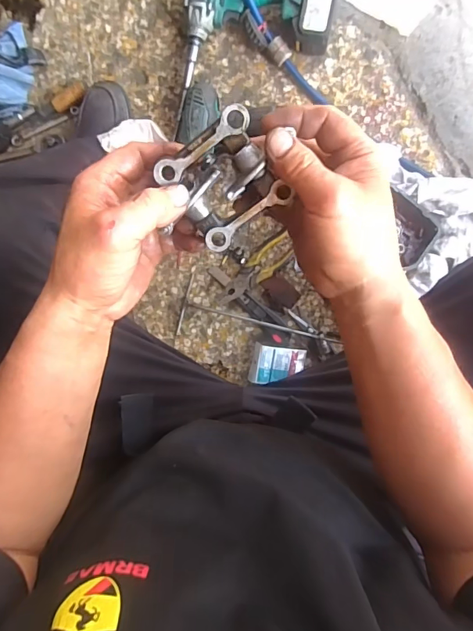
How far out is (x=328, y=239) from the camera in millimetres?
270

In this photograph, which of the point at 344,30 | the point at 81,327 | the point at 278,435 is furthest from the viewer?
the point at 344,30

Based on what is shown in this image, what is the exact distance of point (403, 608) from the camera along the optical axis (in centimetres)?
23.6

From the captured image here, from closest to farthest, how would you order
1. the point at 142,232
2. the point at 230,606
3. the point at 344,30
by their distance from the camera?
the point at 230,606, the point at 142,232, the point at 344,30

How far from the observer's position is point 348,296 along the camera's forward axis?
299mm

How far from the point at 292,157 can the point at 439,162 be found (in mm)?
594

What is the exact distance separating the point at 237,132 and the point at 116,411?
0.853 feet

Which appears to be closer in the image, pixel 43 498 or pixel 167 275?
pixel 43 498

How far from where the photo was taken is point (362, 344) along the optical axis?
30.9 centimetres

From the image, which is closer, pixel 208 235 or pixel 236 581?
pixel 236 581

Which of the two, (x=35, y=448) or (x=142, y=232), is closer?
(x=142, y=232)

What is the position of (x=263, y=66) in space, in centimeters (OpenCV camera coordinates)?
(4.6, -42.6, 75.9)

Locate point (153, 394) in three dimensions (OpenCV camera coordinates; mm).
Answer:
(-79, 75, 420)

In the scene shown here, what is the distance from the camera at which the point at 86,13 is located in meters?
0.79

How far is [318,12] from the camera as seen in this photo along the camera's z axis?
2.228 ft

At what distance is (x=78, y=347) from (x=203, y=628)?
18.5 cm

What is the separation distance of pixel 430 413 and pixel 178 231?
0.701 ft

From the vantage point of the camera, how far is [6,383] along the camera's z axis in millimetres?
298

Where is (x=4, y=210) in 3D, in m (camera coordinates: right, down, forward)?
(-0.212, -0.096, 0.407)

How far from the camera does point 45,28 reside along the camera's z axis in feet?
2.61

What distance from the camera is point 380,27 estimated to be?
2.413ft

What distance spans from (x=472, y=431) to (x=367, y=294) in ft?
0.38
